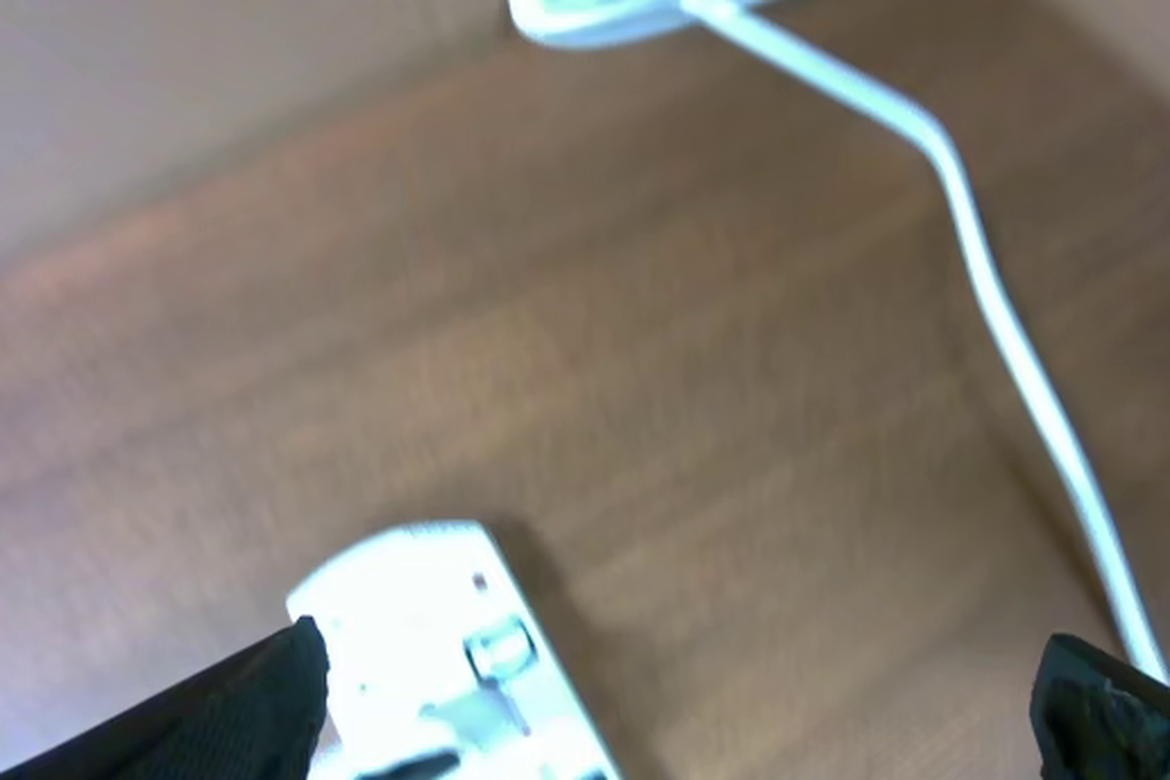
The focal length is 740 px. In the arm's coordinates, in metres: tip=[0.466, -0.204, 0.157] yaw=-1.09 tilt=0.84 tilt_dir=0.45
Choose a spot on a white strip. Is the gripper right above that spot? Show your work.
White strip: pixel (758, 35)
Going straight down, the gripper lands at: (669, 696)
Offset right in the picture ≈ 0.040 m
Offset up in the picture ≈ 0.299 m
Picture right, in the arm's axes = (cos(yaw), sin(yaw)) = (cos(-1.09), sin(-1.09)) = (0.462, -0.887)
Picture up, in the arm's axes = (-sin(yaw), cos(yaw)) = (0.887, 0.462)
Move = offset right × picture right + offset up × picture up = 0.040 × (0.462, -0.887) + 0.299 × (0.887, 0.462) = (0.284, 0.103) m
Target = tip + move = (0.466, -0.204) + (0.284, 0.103) = (0.750, -0.101) m
Distance to move = √(0.284² + 0.103²) = 0.302 m
Lined up (within 0.02 m)? 0.302 ≥ 0.02, so no
